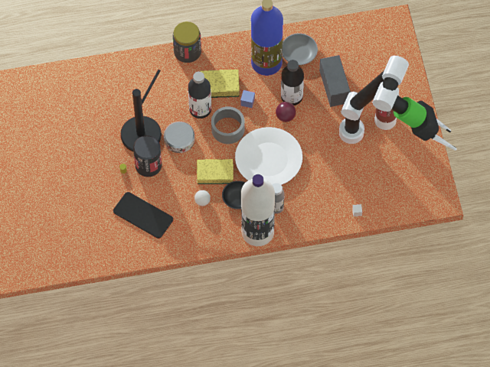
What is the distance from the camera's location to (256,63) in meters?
5.620

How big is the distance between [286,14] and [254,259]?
905 mm

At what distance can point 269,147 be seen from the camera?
18.210 feet

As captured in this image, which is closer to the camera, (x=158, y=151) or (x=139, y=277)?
(x=158, y=151)

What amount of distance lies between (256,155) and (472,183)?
1111 mm

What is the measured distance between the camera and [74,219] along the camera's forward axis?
545.7 cm

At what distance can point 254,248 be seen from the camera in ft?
17.766

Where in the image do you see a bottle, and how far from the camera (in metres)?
(199, 96), 5.487 metres

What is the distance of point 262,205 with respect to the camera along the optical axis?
204.99 inches

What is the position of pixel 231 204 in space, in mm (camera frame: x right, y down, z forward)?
(-36, 57, 5469)

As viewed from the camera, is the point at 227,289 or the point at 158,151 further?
the point at 227,289

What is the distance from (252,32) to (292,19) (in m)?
1.198

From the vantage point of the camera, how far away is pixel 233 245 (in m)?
5.418

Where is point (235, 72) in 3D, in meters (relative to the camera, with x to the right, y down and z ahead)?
(-0.027, -0.312, 5.624)

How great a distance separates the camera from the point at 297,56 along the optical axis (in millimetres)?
5683

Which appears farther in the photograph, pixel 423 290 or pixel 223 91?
pixel 423 290

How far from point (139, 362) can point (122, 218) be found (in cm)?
81.5

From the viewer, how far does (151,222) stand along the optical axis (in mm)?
5442
